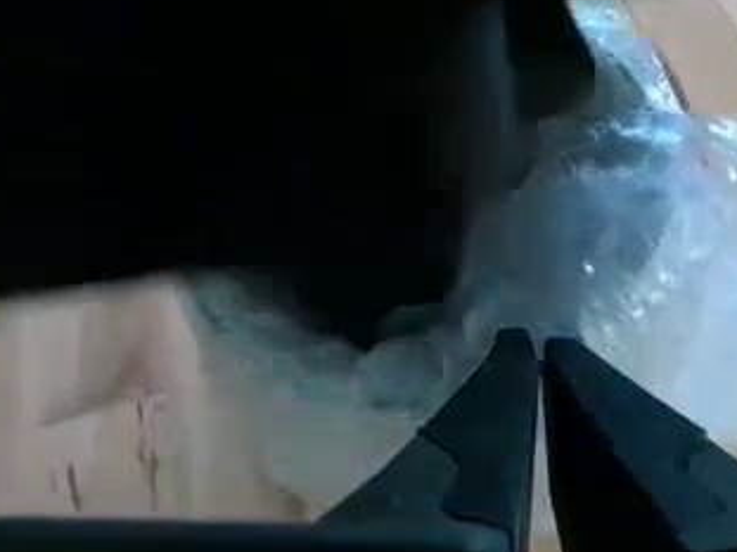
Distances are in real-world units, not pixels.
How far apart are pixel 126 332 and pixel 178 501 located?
55 mm

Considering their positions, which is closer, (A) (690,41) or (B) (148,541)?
(B) (148,541)

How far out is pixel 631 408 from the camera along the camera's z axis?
3.07 inches

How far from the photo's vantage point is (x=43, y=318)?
249 millimetres

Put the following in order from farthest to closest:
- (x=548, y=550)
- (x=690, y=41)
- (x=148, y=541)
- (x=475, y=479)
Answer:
(x=690, y=41) → (x=548, y=550) → (x=475, y=479) → (x=148, y=541)

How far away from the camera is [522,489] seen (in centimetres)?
6.5

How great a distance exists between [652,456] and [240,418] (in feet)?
0.552

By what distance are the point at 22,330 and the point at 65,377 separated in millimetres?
23

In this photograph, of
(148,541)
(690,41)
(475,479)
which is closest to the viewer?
(148,541)

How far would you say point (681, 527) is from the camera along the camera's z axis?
56 millimetres

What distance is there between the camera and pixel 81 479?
223mm

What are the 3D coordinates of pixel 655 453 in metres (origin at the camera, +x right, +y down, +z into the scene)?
(0.026, 0.016, 0.068)

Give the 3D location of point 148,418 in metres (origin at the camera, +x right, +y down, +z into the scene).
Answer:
(-0.061, 0.040, 0.228)

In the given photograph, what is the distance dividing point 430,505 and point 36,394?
204mm

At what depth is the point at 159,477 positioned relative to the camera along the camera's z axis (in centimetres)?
21.9

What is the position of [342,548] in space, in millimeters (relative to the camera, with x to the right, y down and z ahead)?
(-1, 12, 36)

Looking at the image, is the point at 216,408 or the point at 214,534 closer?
the point at 214,534

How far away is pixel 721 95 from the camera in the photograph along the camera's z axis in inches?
9.47

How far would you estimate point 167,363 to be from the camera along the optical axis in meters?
0.234

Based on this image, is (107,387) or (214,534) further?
(107,387)

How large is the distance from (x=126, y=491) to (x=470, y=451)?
0.172 meters

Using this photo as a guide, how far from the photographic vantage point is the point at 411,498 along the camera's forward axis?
0.206ft

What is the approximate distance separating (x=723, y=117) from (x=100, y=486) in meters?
0.218
